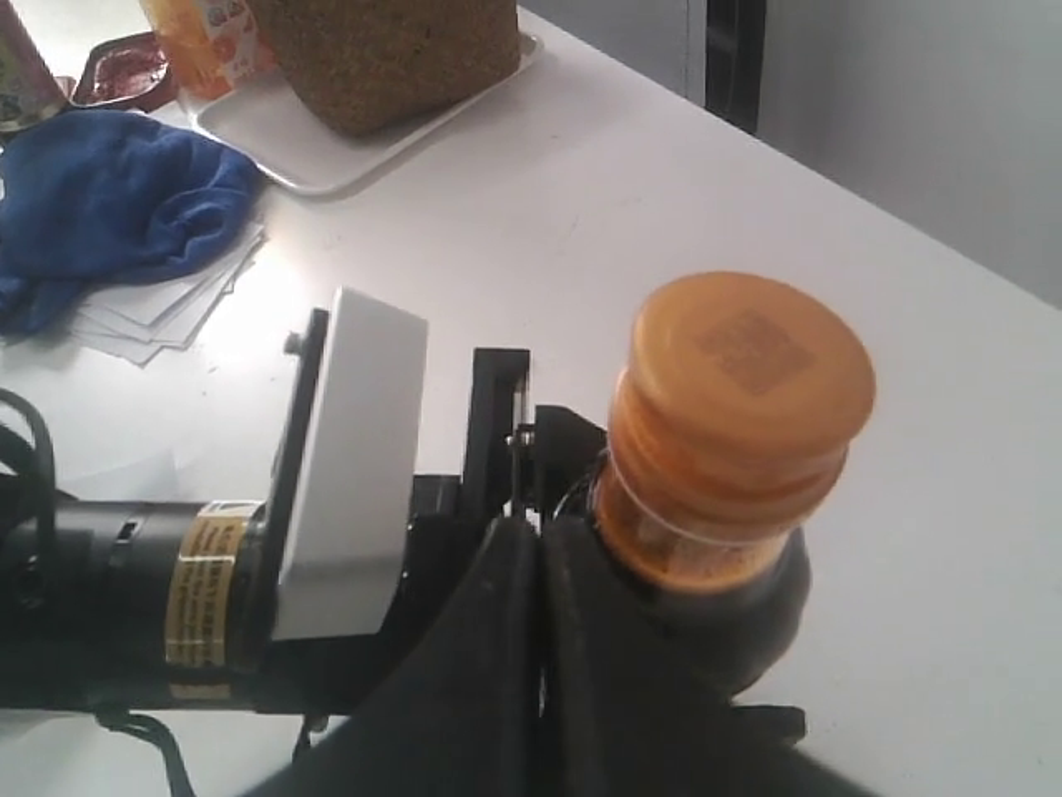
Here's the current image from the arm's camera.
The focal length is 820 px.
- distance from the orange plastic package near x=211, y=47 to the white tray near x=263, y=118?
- ~82 mm
